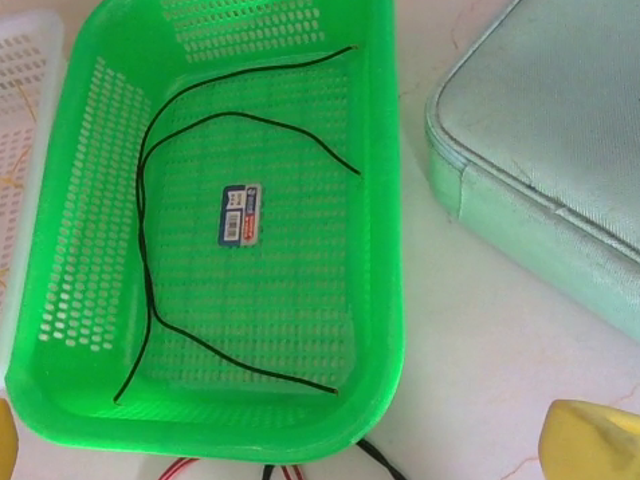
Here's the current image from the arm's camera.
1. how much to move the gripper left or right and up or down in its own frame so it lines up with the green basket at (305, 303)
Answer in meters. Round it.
Right by 0.02 m and down by 0.15 m.
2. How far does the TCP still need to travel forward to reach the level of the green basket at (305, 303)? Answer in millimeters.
268 mm.
